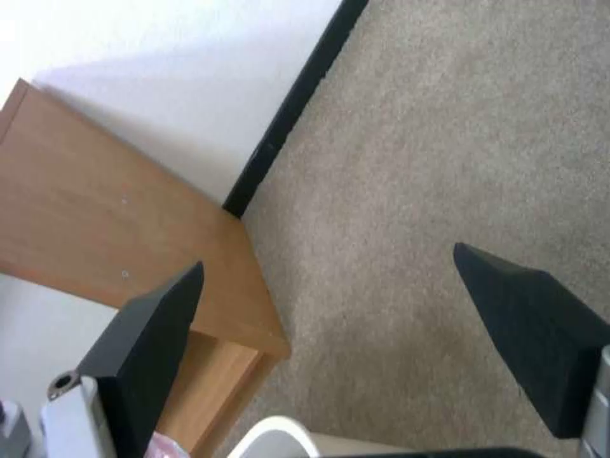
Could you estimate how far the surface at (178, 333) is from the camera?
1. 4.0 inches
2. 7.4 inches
1.
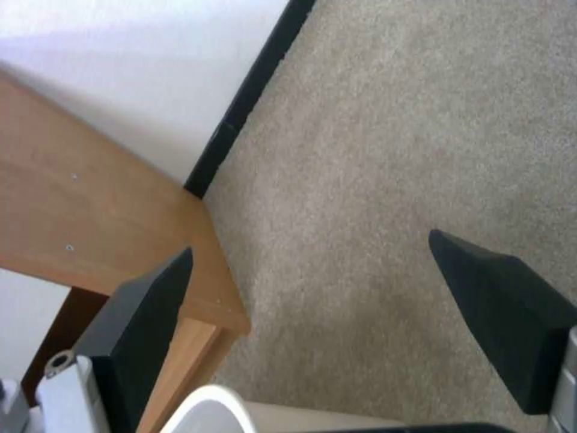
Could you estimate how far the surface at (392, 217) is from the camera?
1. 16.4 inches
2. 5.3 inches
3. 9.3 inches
1.
